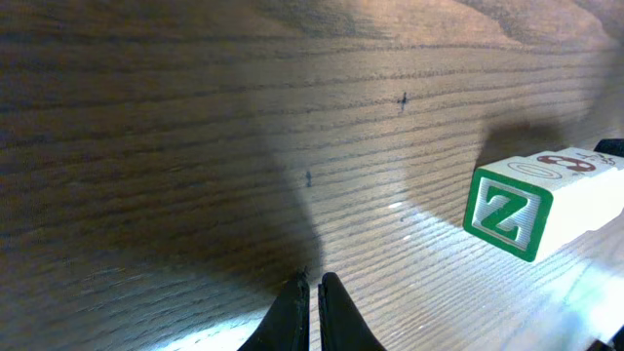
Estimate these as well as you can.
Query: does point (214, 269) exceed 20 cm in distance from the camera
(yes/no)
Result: No.
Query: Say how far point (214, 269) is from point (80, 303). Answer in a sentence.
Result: It's about 2.8 cm.
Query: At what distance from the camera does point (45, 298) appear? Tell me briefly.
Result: Estimated at 6.2 cm.
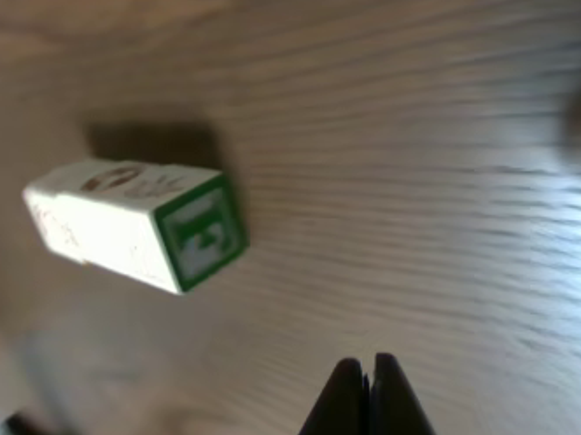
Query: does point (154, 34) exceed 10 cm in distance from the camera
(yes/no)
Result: Yes.
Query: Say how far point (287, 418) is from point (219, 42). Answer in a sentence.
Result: It's about 15.3 cm.
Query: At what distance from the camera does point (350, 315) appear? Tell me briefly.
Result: Estimated at 17.4 cm.
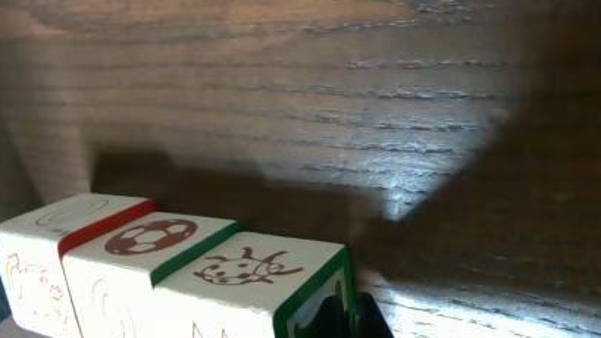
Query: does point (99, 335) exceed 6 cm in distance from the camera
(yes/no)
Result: Yes.
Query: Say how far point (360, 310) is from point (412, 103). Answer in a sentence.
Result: It's about 3.9 cm.
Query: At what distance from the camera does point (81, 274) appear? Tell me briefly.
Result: Estimated at 11.1 cm.
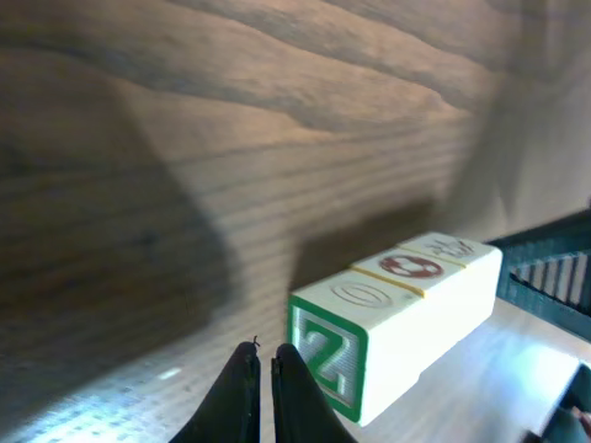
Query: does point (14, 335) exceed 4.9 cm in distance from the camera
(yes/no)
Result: Yes.
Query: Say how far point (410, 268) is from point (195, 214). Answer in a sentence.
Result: It's about 7.8 cm.
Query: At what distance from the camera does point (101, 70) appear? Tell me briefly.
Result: Estimated at 7.1 cm.
